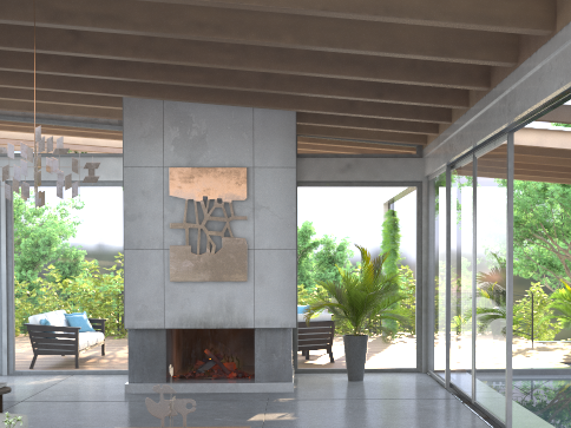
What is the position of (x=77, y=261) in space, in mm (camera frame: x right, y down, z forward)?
(-2877, 663, 14643)

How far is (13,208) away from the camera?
14679mm

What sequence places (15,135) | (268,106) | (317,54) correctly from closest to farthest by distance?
(317,54)
(268,106)
(15,135)

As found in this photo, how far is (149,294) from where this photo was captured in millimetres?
12469

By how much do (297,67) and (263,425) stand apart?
3361mm

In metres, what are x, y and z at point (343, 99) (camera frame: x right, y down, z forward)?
(0.66, -1.28, 11.94)

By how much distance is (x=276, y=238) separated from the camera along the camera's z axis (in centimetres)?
1248

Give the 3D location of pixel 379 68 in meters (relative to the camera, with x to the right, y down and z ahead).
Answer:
(0.85, -1.31, 9.58)

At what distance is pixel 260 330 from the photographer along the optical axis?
12566mm

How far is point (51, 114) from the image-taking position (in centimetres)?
1475

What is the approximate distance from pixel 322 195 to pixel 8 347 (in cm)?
482

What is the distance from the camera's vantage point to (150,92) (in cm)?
1196

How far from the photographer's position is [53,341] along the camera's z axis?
575 inches

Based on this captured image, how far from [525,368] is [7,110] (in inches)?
314

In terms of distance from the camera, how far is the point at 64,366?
14.6 m

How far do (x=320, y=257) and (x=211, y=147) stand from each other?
2.84 metres

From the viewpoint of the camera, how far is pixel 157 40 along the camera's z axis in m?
9.62

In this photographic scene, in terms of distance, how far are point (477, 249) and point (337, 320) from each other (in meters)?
2.79

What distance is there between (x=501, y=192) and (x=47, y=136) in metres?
7.29

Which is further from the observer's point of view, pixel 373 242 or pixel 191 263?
pixel 373 242

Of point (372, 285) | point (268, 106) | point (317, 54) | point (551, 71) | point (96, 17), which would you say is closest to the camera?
point (551, 71)

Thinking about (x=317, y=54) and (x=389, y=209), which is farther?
(x=389, y=209)
